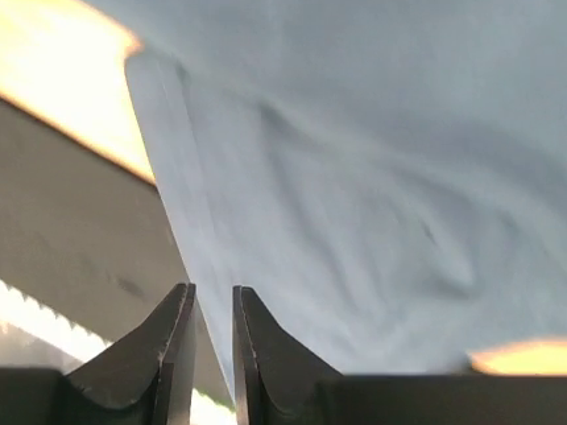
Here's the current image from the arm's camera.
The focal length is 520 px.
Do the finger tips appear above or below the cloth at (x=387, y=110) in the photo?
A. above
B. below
B. below
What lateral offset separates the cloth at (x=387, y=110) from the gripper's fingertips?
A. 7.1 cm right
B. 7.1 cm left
A. 7.1 cm right
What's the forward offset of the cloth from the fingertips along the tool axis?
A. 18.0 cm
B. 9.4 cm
B. 9.4 cm
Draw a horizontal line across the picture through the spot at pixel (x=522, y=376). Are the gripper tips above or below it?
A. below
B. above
B. above
